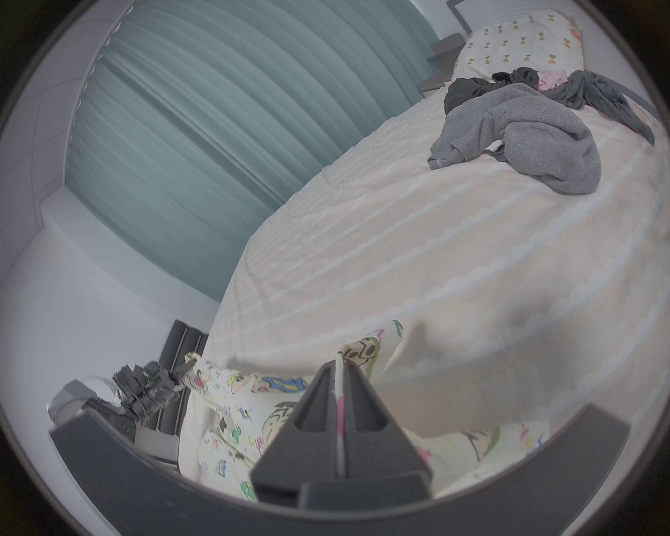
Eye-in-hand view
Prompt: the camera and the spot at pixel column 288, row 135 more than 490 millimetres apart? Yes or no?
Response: yes

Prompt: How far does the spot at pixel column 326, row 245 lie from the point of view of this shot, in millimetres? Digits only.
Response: 441

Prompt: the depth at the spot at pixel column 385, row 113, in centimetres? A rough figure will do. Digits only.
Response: 98

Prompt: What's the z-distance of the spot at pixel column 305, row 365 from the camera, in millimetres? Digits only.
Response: 269

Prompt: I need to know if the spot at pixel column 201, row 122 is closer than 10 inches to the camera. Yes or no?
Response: no

